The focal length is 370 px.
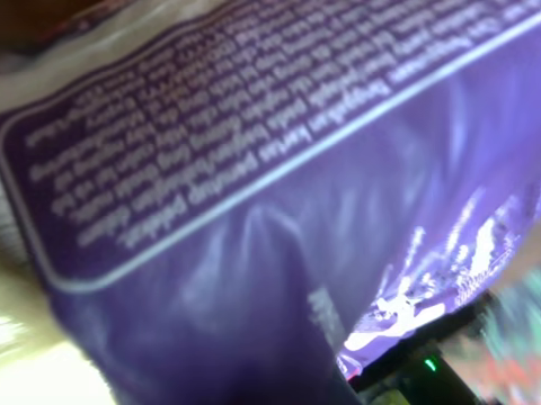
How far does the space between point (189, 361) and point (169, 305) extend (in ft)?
0.035

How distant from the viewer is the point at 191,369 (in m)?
0.064

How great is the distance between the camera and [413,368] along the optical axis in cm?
40.1

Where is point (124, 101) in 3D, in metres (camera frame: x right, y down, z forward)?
(-0.028, -0.020, 0.070)

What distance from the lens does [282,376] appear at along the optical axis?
0.067 meters

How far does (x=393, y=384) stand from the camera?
1.328 ft

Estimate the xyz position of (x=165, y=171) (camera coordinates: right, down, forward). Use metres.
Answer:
(-0.020, -0.006, 0.068)

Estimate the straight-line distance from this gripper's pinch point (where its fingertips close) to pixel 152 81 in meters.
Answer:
0.065

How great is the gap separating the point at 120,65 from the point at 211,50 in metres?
0.018

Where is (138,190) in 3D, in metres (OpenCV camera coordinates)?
(-0.025, -0.002, 0.066)

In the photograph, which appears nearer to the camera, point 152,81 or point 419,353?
point 152,81

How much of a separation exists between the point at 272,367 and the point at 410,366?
39.8cm

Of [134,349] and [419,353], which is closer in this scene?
[134,349]

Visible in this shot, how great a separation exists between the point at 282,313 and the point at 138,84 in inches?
2.06

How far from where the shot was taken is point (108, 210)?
0.065 m

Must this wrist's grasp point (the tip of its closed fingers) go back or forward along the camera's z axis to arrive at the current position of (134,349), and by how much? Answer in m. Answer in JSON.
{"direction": "back", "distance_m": 0.031}

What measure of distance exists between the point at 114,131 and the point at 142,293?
0.102 ft

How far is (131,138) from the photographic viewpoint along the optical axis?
0.225 feet

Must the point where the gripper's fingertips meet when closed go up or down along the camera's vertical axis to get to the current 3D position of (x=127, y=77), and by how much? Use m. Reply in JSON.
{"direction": "up", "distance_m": 0.059}

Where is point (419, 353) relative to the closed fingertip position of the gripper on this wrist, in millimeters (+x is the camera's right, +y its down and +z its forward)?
(170, 133, 314)

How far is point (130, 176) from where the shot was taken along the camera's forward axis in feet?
0.220

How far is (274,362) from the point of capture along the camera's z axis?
6.7 cm

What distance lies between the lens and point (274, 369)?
0.067 m
